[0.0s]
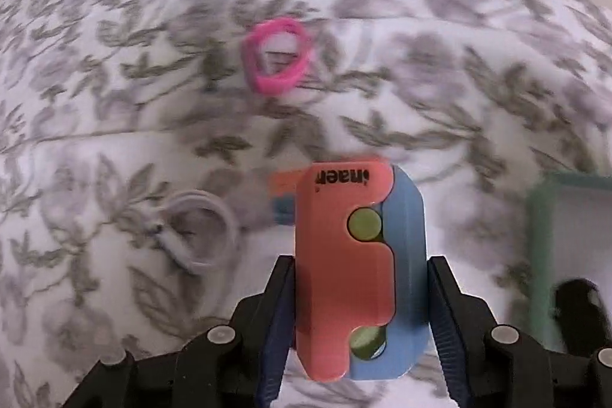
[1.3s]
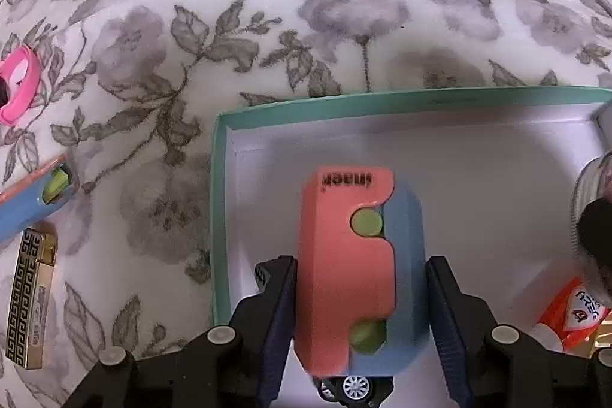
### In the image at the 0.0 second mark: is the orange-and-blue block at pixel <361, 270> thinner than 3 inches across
Yep.

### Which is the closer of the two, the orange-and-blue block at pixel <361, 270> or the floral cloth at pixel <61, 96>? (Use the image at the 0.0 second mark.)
The orange-and-blue block.

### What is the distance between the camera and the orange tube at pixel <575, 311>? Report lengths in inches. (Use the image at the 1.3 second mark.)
6 inches.

